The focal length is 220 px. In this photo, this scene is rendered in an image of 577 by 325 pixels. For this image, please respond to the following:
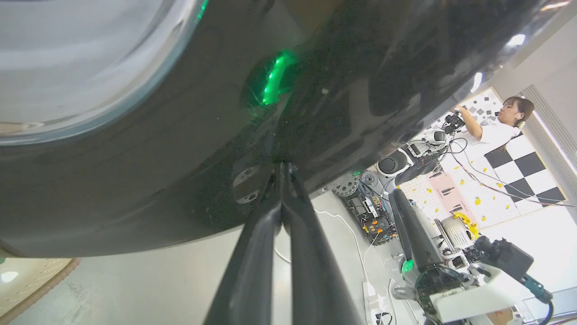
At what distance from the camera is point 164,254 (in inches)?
20.04

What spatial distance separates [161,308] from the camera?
17.78 inches

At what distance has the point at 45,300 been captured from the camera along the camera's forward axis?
0.323 metres

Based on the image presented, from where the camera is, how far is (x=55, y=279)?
9.83 inches

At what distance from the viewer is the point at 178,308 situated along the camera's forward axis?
0.478 meters

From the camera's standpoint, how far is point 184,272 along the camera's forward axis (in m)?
0.525

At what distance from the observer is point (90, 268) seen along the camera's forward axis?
0.391 m

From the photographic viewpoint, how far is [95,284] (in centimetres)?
38.6

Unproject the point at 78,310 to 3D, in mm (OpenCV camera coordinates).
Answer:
(-350, 260, 350)

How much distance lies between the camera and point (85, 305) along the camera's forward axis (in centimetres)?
36.0
